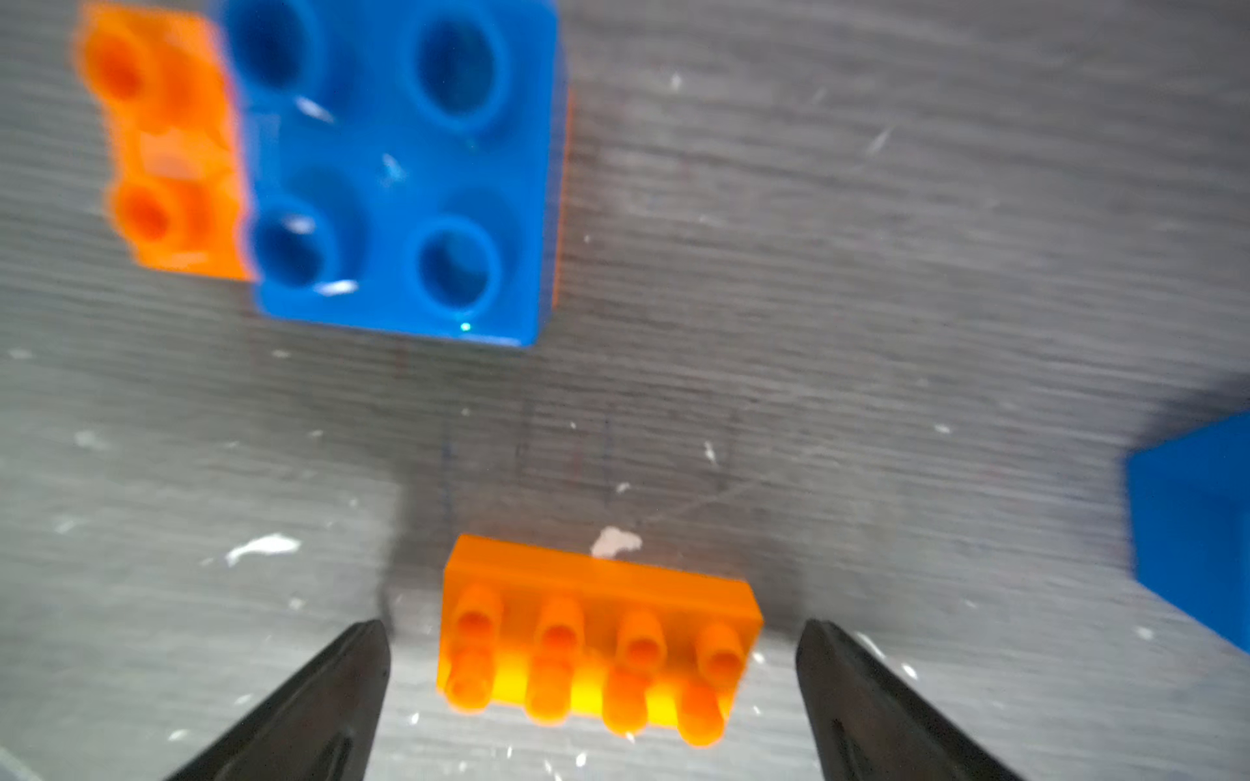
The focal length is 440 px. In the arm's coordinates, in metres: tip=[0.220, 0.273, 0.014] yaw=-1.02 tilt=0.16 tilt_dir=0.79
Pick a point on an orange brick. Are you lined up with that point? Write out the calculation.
Orange brick: pixel (599, 650)
Spot straight below the gripper: (613, 642)
Offset right in the picture: about -0.003 m
Offset up in the picture: about 0.007 m
Picture right, in the arm's axes = (cos(yaw), sin(yaw)) = (cos(-1.02), sin(-1.02)) = (0.523, -0.852)
Picture up, in the arm's axes = (-sin(yaw), cos(yaw)) = (0.852, 0.523)
Move = offset right * picture right + offset up * picture up = -0.003 * (0.523, -0.852) + 0.007 * (0.852, 0.523) = (0.004, 0.006) m
Goal = tip + move = (0.220, 0.273) + (0.004, 0.006) = (0.224, 0.279) m
Length of the move = sqrt(0.004^2 + 0.006^2) = 0.007 m
Lined up (within 0.02 m)? 0.007 < 0.02, so yes
